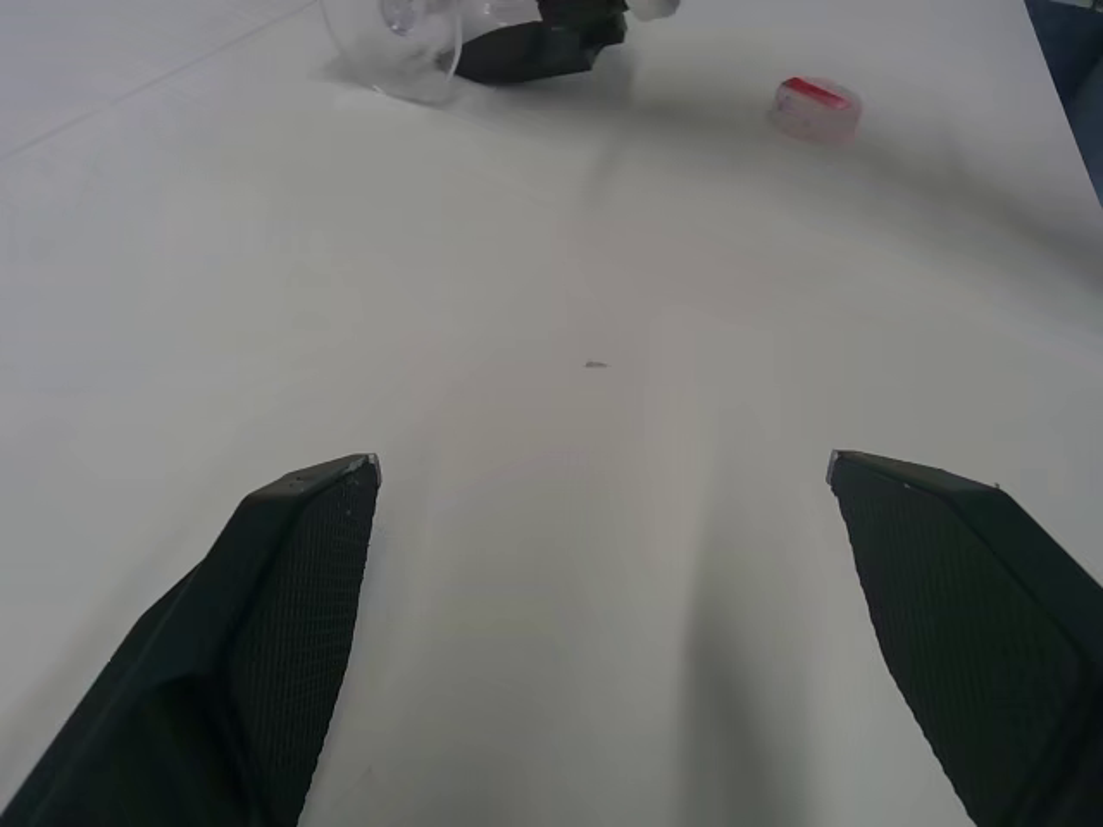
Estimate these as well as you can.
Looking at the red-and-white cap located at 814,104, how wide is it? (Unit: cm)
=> 4 centimeters.
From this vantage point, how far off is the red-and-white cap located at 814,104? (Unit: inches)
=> 12 inches.
